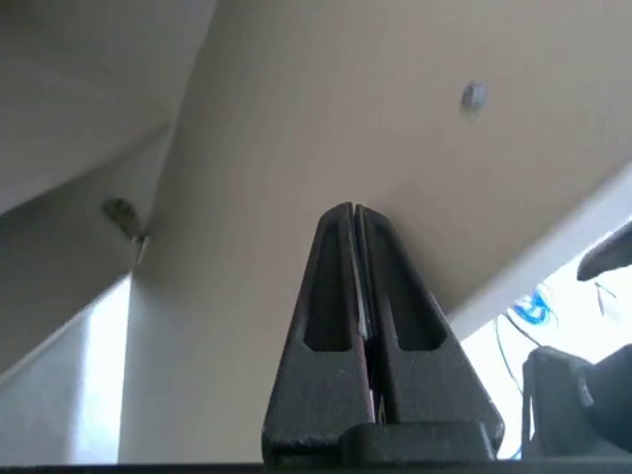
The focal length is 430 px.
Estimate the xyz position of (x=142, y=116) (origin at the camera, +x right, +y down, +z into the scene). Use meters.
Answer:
(-0.181, -0.126, 0.455)

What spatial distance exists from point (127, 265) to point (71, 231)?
0.293ft

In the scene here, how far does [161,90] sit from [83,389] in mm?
446

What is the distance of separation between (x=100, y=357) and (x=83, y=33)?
0.450m

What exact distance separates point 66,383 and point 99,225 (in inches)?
9.15

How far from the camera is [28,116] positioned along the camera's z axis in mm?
368

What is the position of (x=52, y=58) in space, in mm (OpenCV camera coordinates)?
(-267, -180, 440)

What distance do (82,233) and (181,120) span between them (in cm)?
25.2

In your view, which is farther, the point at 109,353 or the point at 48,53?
the point at 109,353

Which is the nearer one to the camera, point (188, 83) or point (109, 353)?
point (188, 83)

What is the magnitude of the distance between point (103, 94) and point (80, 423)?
1.495 feet

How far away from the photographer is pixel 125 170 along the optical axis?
20.97 inches

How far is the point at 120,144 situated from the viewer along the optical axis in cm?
40.6

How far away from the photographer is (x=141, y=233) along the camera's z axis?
577 millimetres

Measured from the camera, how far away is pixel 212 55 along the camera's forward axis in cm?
40.2

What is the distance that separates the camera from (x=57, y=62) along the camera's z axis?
0.440 m

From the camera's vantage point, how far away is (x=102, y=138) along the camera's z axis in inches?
15.59

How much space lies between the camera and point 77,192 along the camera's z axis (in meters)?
0.578

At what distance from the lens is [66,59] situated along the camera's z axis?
0.450m

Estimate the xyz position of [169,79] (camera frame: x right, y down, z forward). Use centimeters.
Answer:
(-15.3, -16.4, 45.4)
